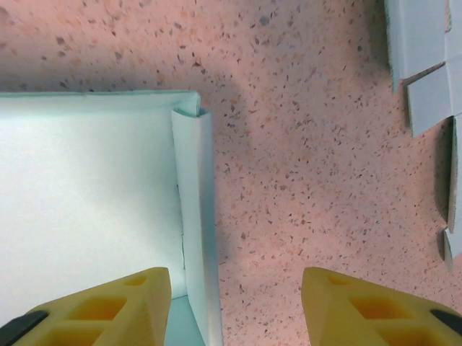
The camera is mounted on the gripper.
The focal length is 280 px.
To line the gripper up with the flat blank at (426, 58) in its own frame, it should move 123 mm to the right and 61 mm up.
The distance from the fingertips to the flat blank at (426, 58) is 187 mm.
